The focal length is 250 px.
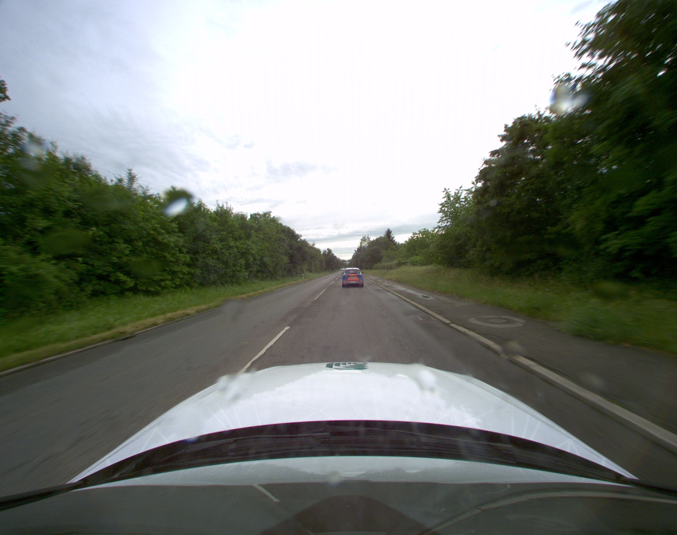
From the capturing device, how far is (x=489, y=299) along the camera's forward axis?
882 cm

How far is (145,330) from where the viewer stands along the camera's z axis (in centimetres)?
746

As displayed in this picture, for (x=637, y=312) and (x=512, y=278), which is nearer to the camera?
(x=637, y=312)

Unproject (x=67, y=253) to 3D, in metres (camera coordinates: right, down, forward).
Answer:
(-12.56, -0.55, 11.53)

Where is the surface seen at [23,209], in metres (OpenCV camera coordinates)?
(-11.67, -2.05, 9.24)

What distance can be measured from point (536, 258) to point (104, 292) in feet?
72.7

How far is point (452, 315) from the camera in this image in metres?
7.56

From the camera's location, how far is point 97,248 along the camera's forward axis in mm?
11772

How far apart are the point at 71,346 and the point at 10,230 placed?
743 cm

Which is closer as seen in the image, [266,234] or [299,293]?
[299,293]

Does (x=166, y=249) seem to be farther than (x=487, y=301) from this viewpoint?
Yes

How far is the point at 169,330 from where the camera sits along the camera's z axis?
7.52 meters

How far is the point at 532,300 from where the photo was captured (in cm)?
679

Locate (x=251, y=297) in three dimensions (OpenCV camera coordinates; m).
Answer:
(-5.68, 1.95, 15.61)

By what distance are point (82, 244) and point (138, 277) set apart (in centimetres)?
295

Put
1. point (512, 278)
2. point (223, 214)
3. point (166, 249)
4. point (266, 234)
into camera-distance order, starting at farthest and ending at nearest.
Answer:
point (266, 234)
point (223, 214)
point (166, 249)
point (512, 278)

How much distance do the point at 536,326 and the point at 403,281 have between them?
52.4 ft

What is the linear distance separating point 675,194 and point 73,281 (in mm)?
17060

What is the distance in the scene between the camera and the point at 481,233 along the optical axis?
13400 millimetres

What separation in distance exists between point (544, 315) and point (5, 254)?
15.7 meters

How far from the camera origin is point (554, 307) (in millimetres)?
6252

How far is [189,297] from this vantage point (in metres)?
14.9

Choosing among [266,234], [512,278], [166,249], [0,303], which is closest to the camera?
[0,303]
